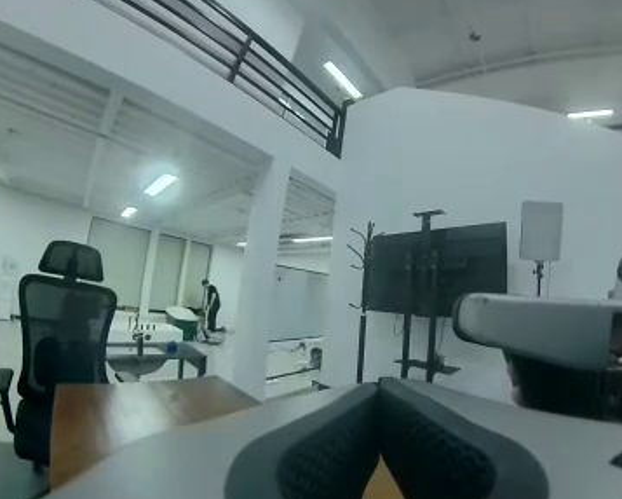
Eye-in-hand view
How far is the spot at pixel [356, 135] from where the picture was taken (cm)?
I'd say 317.4 centimetres.

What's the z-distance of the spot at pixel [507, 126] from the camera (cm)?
Somewhere near 188.9 centimetres.

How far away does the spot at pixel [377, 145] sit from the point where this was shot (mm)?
Depth: 2903 millimetres.

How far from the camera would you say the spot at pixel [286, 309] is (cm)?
About 313.6 centimetres.

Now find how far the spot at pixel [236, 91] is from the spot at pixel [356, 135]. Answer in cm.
159.2 centimetres or so.

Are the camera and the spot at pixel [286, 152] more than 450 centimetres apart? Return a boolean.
False

